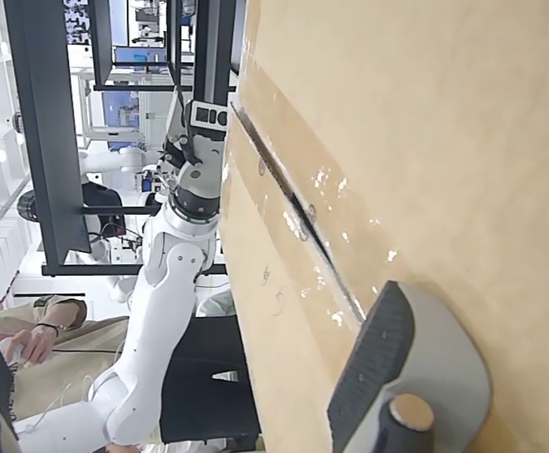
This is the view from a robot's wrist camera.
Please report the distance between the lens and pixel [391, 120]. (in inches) Roughly 4.8 in.
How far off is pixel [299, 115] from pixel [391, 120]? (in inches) Estimated: 2.7 in.
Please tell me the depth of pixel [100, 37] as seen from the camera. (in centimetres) Estimated at 140.5 cm.
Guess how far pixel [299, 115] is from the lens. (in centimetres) I'd estimate 18.4 cm.
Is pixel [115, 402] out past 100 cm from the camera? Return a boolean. false
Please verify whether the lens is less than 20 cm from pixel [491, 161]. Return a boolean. true
